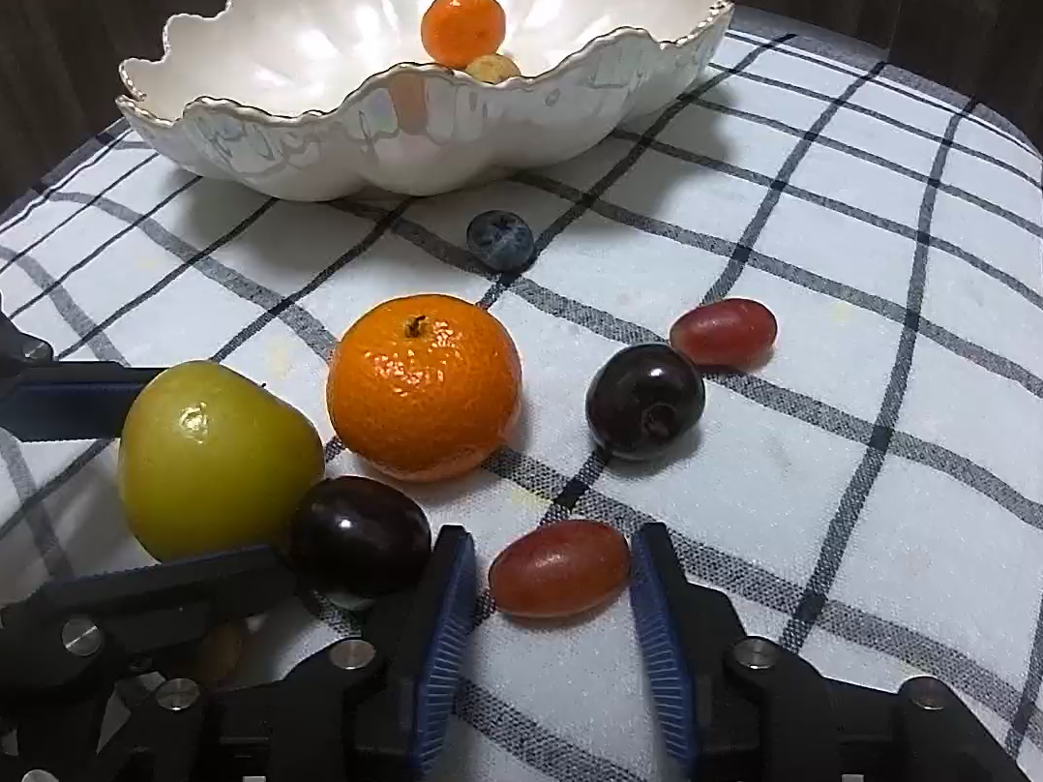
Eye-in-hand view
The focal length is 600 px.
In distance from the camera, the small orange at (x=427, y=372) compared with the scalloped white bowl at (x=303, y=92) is closer.
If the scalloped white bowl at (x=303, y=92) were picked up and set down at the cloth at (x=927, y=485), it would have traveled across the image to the right.
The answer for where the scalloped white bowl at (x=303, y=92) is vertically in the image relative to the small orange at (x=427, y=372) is up.
